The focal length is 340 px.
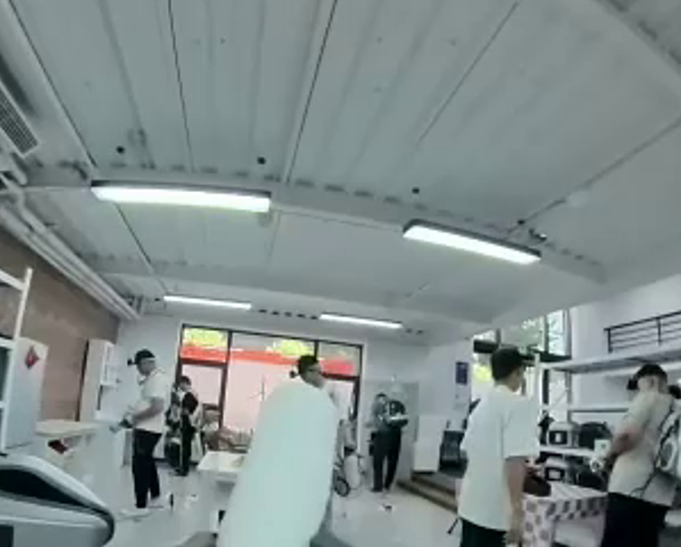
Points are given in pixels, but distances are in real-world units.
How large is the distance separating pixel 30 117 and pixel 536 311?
5.502 meters

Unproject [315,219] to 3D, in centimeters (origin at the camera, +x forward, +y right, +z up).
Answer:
(311.3, -21.3, 47.6)

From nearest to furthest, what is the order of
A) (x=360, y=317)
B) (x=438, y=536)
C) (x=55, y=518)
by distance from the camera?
(x=55, y=518) < (x=438, y=536) < (x=360, y=317)

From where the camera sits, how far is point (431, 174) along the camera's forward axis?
250.7cm

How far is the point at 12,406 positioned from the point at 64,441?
121.9 centimetres

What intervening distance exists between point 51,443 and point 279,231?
295.5cm

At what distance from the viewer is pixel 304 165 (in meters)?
2.462

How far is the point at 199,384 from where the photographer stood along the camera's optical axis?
4283mm

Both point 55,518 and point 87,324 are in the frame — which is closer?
point 55,518

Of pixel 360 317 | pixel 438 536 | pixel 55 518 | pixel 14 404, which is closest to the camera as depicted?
pixel 55 518

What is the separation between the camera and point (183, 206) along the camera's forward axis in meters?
2.847

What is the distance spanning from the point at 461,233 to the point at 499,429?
1.412 metres

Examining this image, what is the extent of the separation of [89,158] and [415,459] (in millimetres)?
5885

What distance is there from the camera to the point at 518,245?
2644 mm

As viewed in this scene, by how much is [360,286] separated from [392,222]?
1.832 metres

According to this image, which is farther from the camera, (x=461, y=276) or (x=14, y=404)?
(x=461, y=276)

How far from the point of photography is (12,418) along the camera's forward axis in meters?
1.540

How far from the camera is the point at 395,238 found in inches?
132.09

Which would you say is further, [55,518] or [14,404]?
[14,404]

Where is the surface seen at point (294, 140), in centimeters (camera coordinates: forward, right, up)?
(220.1, -26.5, 85.1)

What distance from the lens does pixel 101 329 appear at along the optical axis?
421.6 cm

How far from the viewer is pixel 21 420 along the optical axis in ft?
5.401

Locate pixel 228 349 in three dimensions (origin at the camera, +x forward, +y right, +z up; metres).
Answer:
(4.570, -1.557, -1.043)
